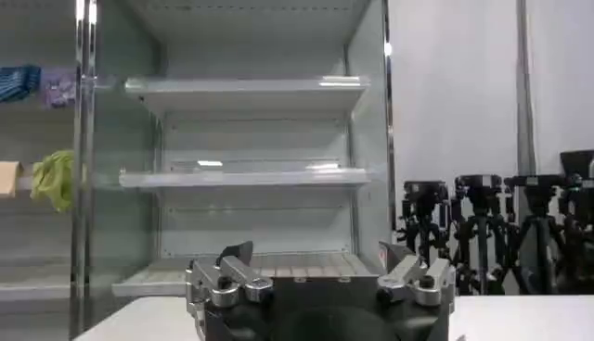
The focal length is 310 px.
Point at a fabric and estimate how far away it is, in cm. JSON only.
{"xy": [9, 167], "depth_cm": 118.5}
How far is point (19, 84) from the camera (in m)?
1.186
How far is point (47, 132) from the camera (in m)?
1.412
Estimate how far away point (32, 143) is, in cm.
140.5
